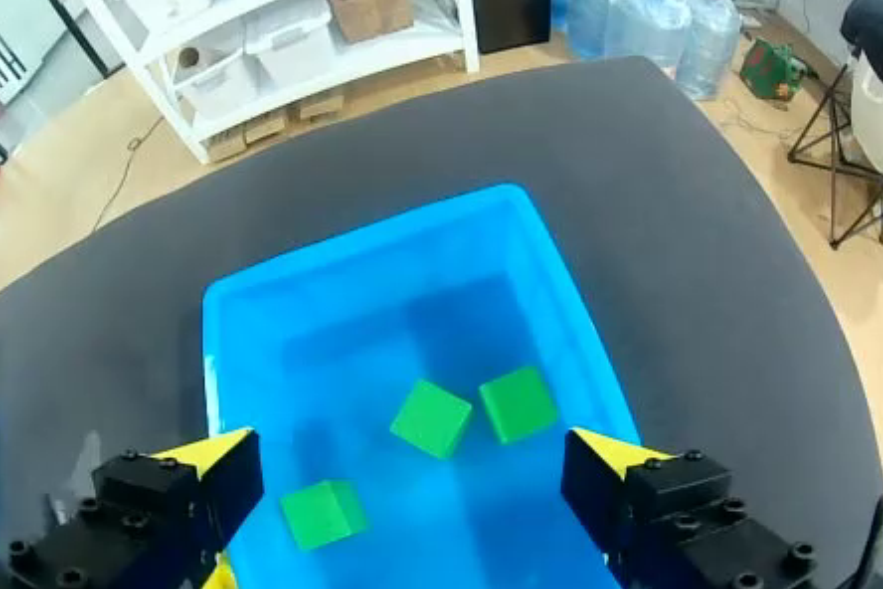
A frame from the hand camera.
Depth estimate for the green cube located at (x=434, y=416), please. Answer in m.
Roughly 0.190 m.
How wide is the green cube located at (x=434, y=416), so I know how far to open the claw, in m?
My estimate is 0.031 m.
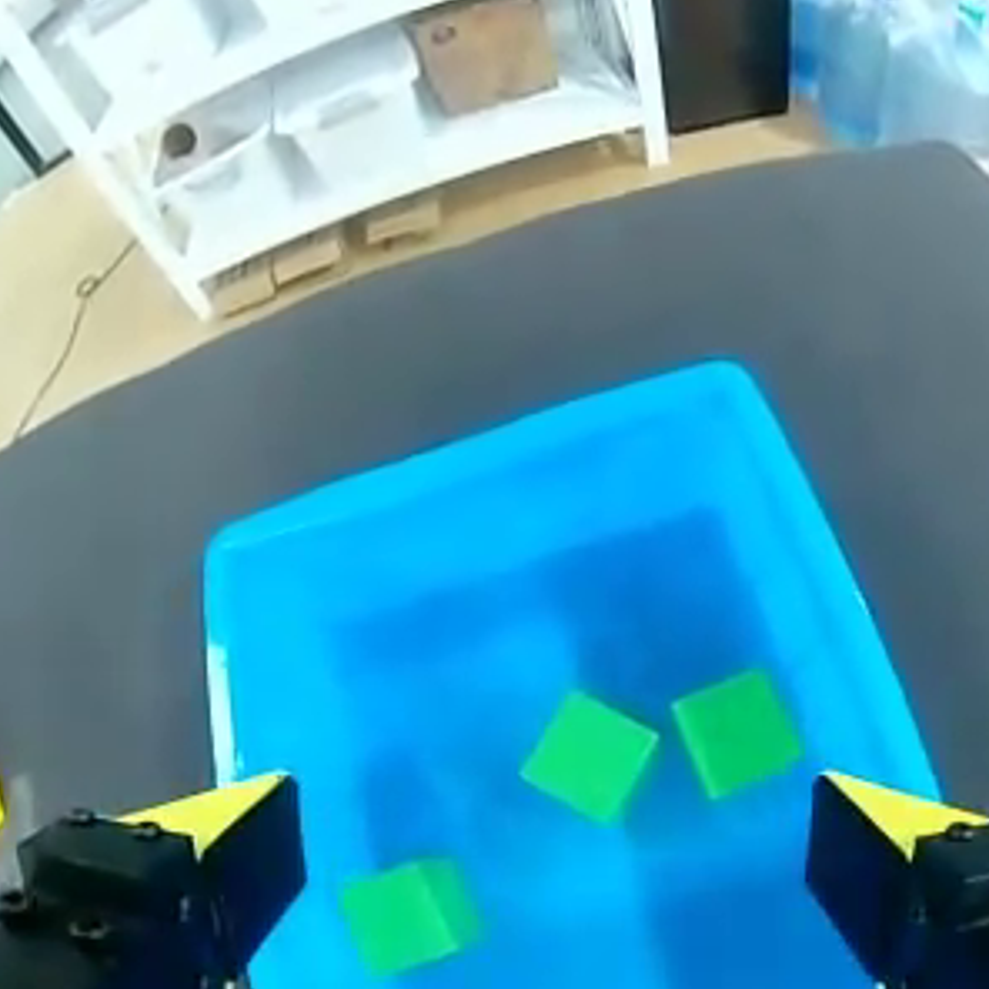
Depth estimate for the green cube located at (x=593, y=760), please. Answer in m.
Roughly 0.189 m.
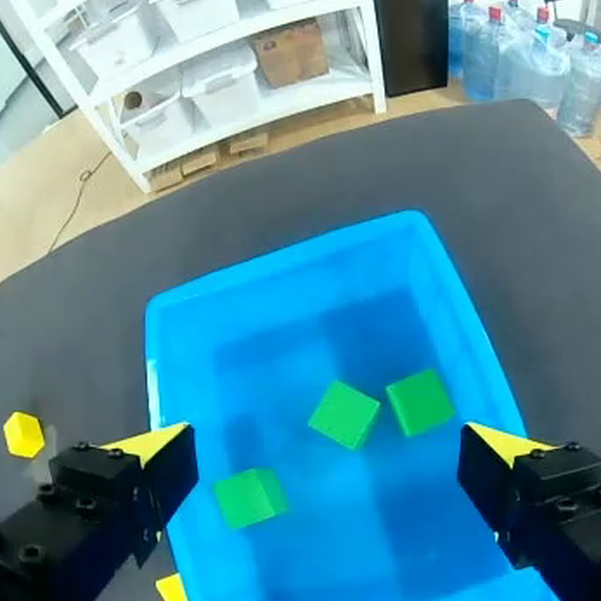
Depth estimate for the green cube located at (x=347, y=413), please. Answer in m.
Roughly 0.190 m.
